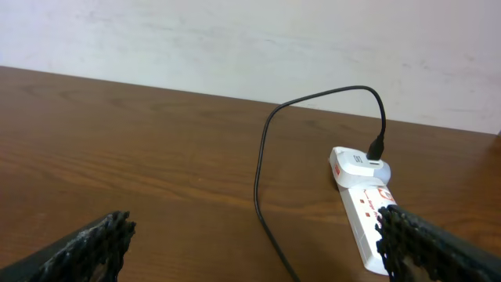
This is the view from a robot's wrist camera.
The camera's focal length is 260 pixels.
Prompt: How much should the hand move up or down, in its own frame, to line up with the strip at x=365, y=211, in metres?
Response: 0.133 down

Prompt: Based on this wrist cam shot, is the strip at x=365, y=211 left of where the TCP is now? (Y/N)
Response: N.

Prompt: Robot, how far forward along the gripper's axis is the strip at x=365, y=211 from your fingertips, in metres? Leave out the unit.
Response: 0.168

